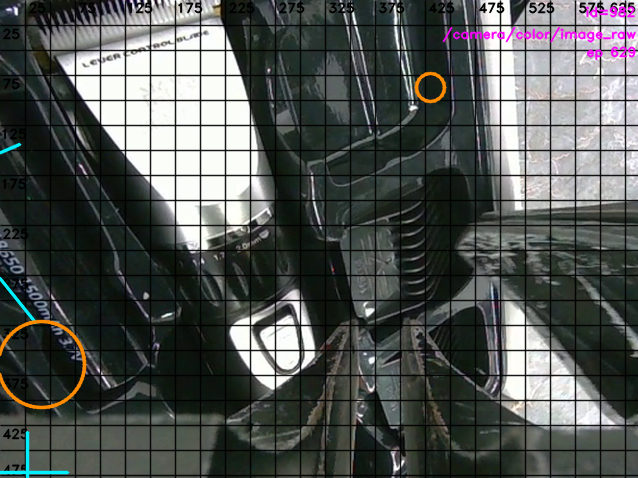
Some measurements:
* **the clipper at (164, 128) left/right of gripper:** left
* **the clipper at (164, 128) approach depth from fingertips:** 0.8 inches
